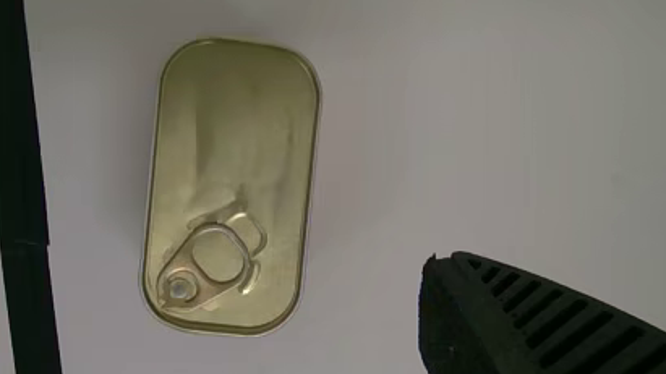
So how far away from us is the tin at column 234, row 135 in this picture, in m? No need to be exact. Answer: 0.22
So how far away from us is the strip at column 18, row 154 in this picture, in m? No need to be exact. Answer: 0.26
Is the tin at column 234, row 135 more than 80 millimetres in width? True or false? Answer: false
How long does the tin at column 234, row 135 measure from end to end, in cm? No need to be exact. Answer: 10
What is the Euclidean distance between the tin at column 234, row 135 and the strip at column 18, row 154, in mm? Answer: 96
